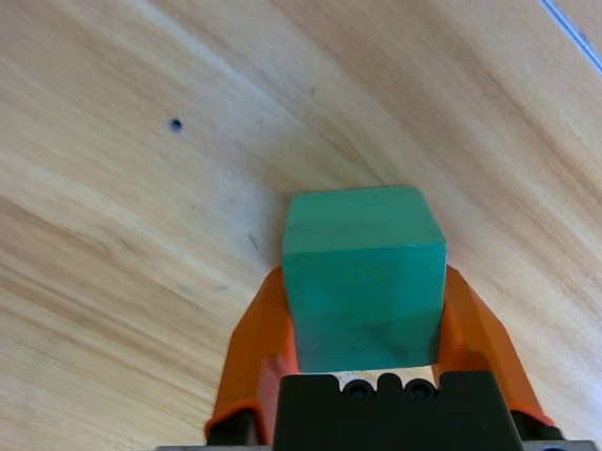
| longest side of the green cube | 2.2 inches |
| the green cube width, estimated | 1.5 inches |
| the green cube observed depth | 4.0 inches |
